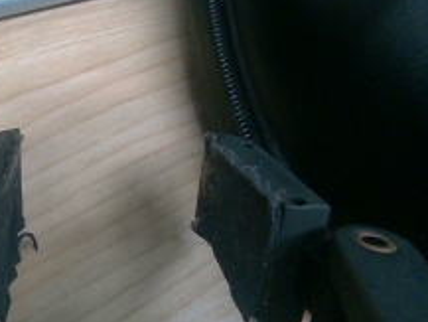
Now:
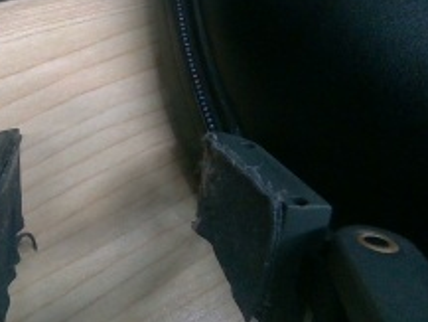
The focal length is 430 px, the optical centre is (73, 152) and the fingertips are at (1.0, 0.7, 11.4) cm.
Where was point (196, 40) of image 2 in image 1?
[232, 54]
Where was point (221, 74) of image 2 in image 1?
[258, 87]
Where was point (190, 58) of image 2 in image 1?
[227, 73]
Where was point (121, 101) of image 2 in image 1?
[156, 112]
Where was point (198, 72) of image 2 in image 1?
[235, 87]
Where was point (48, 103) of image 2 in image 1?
[86, 113]
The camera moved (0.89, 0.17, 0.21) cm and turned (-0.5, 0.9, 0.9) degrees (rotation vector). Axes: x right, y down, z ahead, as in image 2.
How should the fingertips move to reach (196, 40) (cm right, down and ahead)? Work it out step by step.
In image 1: (232, 54)
Lens distortion: small
Corrected for the turn = (232, 54) rotated by (0.5, -0.9, -0.9) degrees = (223, 48)
Shift in x = 223 - 196 = 27 px
Pixels from centre = 223 - 73 = 150 px
Depth = (focal length × move right - pixels from centre × move ahead) / shift = (430 × 0.89 - 150 × 0.21) / 27 = (382.7 - 31.5) / 27 = 351.2 / 27 = 13.0 cm
Right of the camera = (x - centre x) × depth / focal length = (196 - 73) × 13.0 / 430 = 3.7 cm
Down from the camera = (y - centre y) × depth / focal length = (40 - 152) × 13.0 / 430 = -3.4 cm
From the fingertips = (right, down, depth) - fingertips = (3.7, -3.4, 13.0) - (1.0, 0.7, 11.4) = (2.7, -4.1, 1.6) cm
Would the fingertips close on that exact spot? no
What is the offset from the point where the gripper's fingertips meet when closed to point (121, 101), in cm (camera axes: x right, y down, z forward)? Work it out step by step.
In image 1: (156, 112)
Lens distortion: small
Corrected for the turn = (156, 112) rotated by (0.5, -0.9, -0.9) degrees = (148, 107)
Shift in x = 148 - 121 = 27 px
Pixels from centre = 148 - 73 = 75 px
Depth = (focal length × move right - pixels from centre × move ahead) / shift = (430 × 0.89 - 75 × 0.21) / 27 = (382.7 - 15.75) / 27 = 366.95 / 27 = 13.6 cm
Right of the camera = (x - centre x) × depth / focal length = (121 - 73) × 13.6 / 430 = 1.5 cm
Down from the camera = (y - centre y) × depth / focal length = (101 - 152) × 13.6 / 430 = -1.6 cm
From the fingertips = (right, down, depth) - fingertips = (1.5, -1.6, 13.6) - (1.0, 0.7, 11.4) = (0.5, -2.3, 2.2) cm
Would the fingertips close on that exact spot? no
